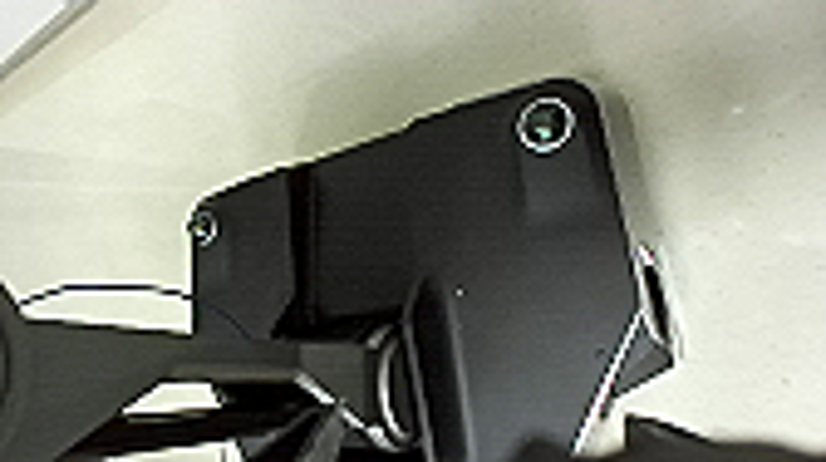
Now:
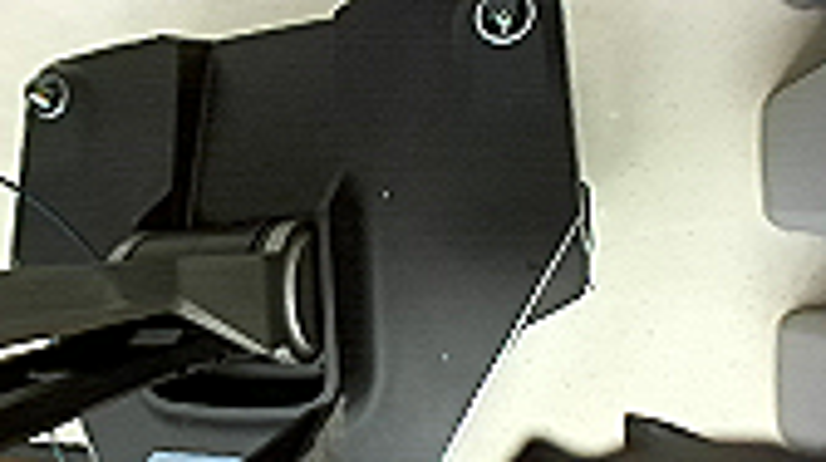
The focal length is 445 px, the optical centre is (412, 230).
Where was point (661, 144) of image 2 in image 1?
[760, 179]
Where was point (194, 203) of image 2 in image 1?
[313, 305]
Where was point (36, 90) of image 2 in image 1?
[195, 224]
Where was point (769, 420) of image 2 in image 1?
out of view
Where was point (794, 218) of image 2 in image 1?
out of view
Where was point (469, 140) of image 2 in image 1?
[528, 239]
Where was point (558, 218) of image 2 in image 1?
[620, 309]
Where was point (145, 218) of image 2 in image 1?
[279, 319]
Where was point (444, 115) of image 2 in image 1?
[503, 218]
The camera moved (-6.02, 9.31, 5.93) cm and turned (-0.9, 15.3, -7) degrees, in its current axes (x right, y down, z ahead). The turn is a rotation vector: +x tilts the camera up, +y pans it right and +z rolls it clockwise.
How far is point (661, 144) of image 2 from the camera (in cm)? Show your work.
Match in image 1: (760, 179)
Lens distortion: small
With the camera's turn undone = (760, 179) rotated by (0.9, -15.3, 7) degrees = (602, 210)
Parallax in y = 210 - 144 = 66 px
Pixels from centre = 210 - 230 = -20 px
Depth = (focal length × move down - pixels from centre × move ahead) / parallax = (445 × 9.31 - (-20) × 5.93) / 66 = (4142.95 - (-118.6)) / 66 = 4261.55 / 66 = 64.6 cm
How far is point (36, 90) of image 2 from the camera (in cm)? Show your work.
Match in image 1: (195, 224)
Lens distortion: small
With the camera's turn undone = (195, 224) rotated by (0.9, -15.3, 7) degrees = (25, 175)
Parallax in y = 175 - 90 = 85 px
Pixels from centre = 175 - 230 = -55 px
Depth = (focal length × move down - pixels from centre × move ahead) / parallax = (445 × 9.31 - (-55) × 5.93) / 85 = (4142.95 - (-326.15)) / 85 = 4469.1 / 85 = 52.6 cm
